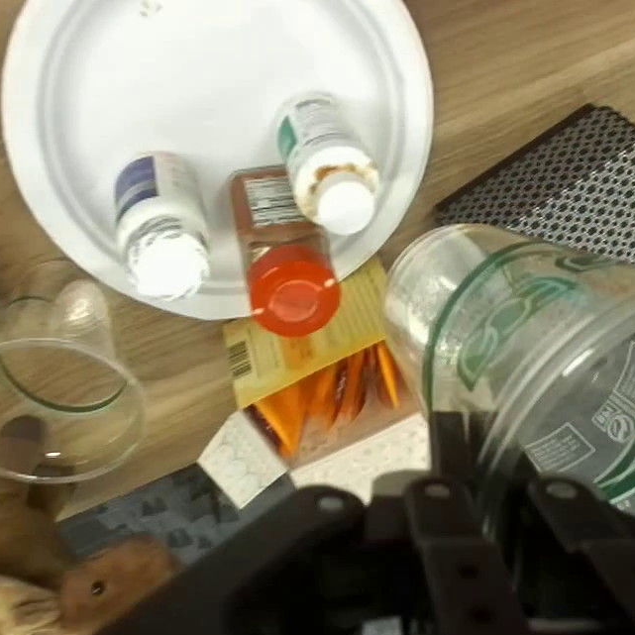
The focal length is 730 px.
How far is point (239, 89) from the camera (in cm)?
38.1
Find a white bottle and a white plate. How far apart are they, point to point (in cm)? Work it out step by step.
White bottle: at (332, 166), depth ≈ 33.7 cm
White plate: at (152, 75), depth ≈ 36.8 cm
Gap across the image ≈ 10.6 cm
Depth gap = 36.8 - 33.7 = 3.1 cm
Distance = sqrt(gap across the image^2 + depth gap^2) = sqrt(10.6^2 + 3.1^2) = 11.0 cm
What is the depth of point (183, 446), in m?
0.539
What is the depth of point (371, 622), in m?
0.125
